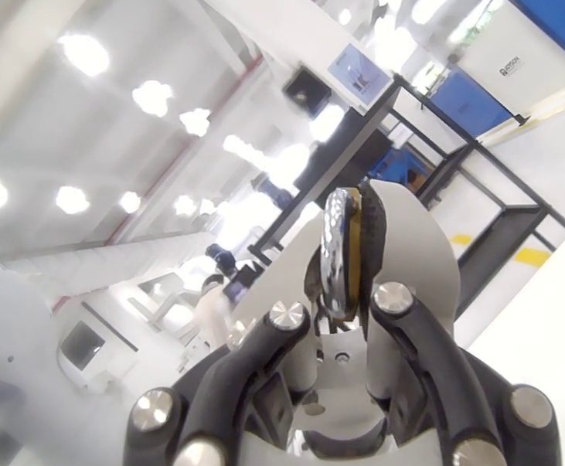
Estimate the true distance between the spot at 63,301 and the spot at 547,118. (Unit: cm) About 654 cm.
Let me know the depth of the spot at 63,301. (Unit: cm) About 593 cm.
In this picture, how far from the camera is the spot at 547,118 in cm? About 282 cm.
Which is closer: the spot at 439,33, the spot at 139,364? The spot at 439,33.
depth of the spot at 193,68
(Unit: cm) About 487 cm.
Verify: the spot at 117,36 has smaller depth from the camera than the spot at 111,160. Yes.
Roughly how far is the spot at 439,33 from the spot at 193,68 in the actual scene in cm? About 353 cm.
